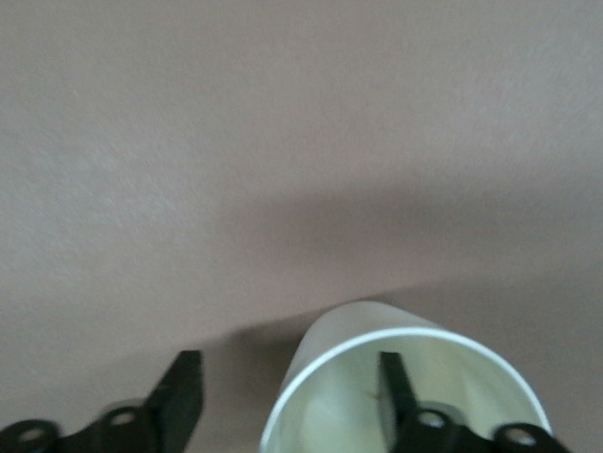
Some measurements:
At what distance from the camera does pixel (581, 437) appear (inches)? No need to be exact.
8 inches.
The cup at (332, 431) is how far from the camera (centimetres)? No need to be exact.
20 centimetres.
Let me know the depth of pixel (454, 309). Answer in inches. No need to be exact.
8 inches.
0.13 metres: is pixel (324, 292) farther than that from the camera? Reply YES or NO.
YES.
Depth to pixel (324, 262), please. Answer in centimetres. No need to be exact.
20 centimetres.
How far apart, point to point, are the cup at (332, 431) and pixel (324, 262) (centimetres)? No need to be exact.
7 centimetres.
